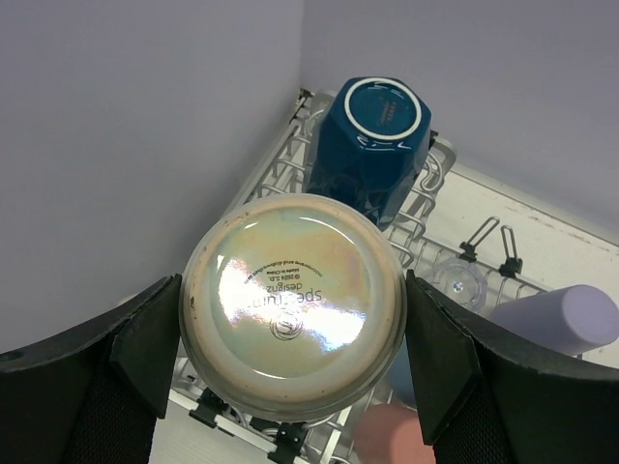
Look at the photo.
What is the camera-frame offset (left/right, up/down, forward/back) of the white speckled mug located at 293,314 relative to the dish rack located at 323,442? left 0.014 m, up 0.129 m and back 0.149 m
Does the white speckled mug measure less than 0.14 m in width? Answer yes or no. yes
